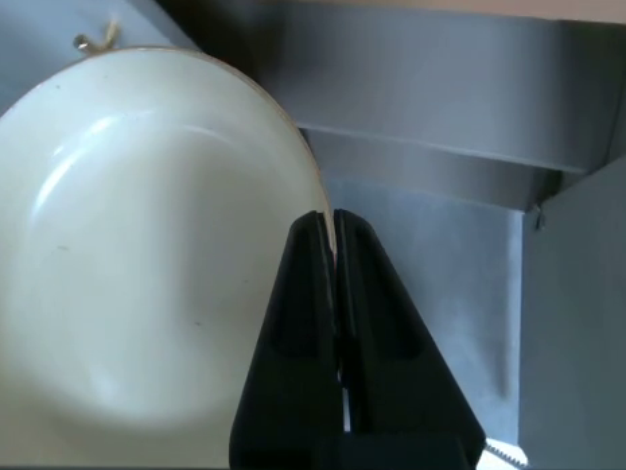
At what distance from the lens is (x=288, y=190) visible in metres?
0.140

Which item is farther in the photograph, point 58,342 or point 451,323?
point 451,323

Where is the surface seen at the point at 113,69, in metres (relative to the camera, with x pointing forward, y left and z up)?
(0.143, 0.066, 0.055)

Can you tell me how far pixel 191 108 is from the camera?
14.8cm

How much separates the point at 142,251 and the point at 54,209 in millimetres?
37

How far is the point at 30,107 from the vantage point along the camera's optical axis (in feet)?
0.478

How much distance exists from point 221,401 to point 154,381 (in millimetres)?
25

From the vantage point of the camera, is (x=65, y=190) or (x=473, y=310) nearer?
(x=65, y=190)

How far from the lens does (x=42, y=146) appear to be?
153 millimetres

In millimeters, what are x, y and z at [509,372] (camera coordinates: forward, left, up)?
(840, -369, -258)

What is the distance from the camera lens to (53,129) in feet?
0.498

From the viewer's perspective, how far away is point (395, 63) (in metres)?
0.532

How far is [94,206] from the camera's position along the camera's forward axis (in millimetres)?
159

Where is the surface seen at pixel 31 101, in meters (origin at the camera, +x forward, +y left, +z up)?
(0.146, 0.096, 0.045)

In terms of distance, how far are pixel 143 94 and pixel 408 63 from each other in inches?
17.50

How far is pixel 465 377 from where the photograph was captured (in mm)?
860

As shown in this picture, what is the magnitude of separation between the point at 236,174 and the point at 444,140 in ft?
1.360

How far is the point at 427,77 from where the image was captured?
52.2cm

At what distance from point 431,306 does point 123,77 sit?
0.821 m

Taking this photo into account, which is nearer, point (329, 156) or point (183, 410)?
point (183, 410)

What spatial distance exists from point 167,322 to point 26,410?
53mm
